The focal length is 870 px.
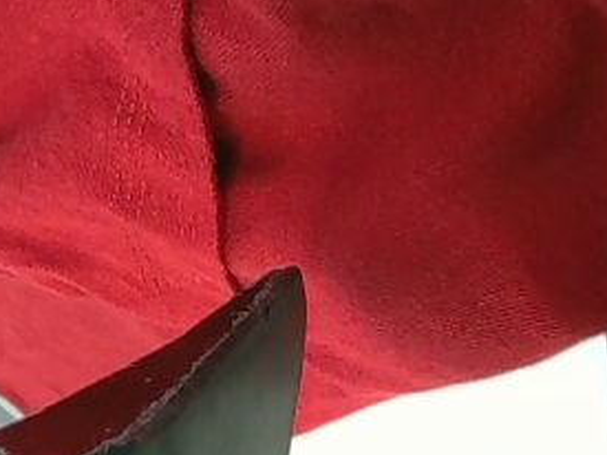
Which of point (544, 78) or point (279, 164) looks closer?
point (544, 78)

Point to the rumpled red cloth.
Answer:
(517, 1)

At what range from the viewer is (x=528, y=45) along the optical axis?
10.1cm

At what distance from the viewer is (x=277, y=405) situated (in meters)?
0.129

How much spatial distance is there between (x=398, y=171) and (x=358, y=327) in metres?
0.038

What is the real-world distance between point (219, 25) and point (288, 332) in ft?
0.153

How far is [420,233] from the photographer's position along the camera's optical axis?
0.432 feet

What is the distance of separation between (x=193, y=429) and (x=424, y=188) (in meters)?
0.051

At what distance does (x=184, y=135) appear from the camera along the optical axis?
15.2 cm

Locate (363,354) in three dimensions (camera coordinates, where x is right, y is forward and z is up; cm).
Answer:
(1.1, 16.4, -2.4)

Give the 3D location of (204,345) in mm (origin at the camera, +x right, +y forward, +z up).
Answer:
(-12, 112, -15)

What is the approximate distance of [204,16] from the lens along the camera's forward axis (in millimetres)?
128

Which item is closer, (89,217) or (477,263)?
(477,263)

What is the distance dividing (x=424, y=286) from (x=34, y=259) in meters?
0.116

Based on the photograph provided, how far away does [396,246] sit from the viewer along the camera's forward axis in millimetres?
136

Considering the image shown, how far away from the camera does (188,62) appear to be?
0.138 m

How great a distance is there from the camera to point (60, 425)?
0.088 metres
